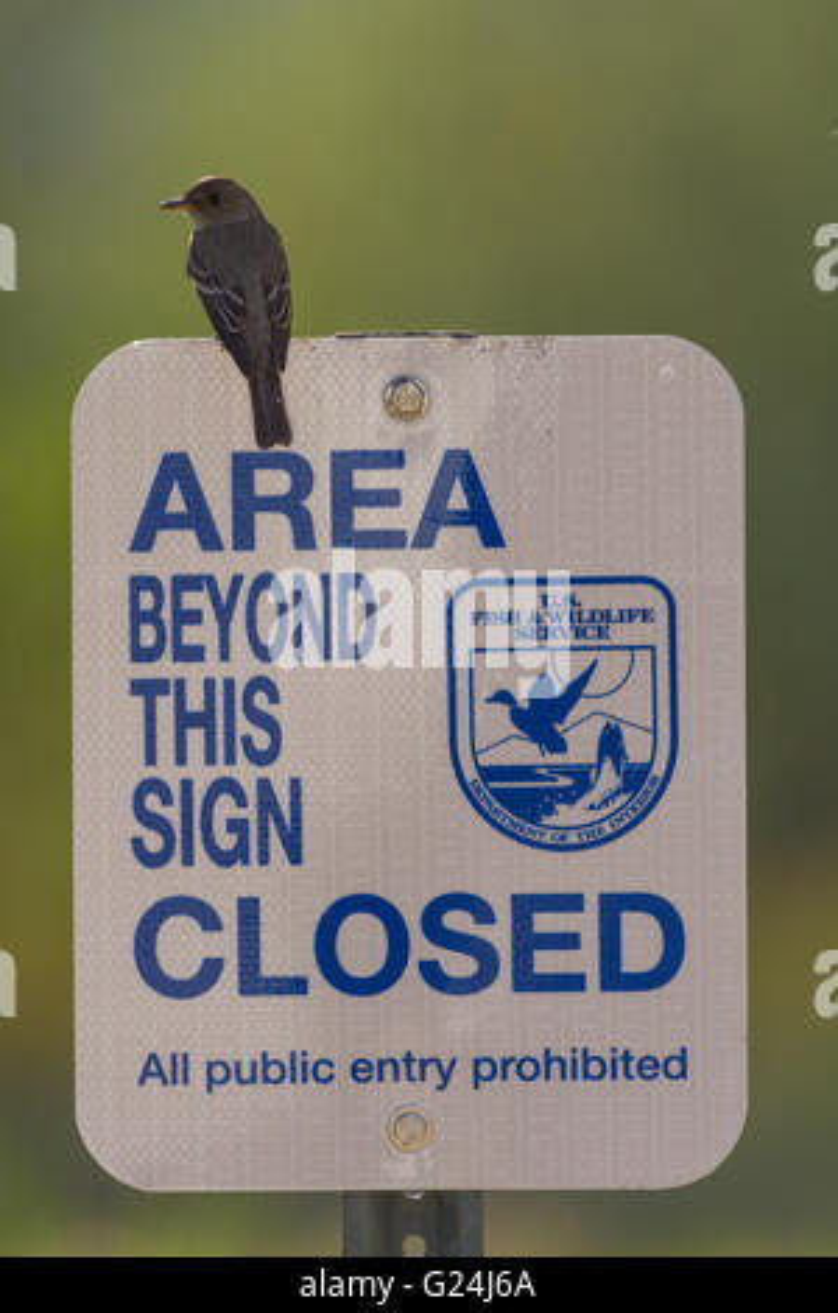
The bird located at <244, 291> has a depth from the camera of 1.26 m.
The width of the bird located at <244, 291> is 0.04 m.
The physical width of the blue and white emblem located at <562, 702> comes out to 0.09 m.
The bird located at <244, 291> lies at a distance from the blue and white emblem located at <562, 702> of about 0.22 m.
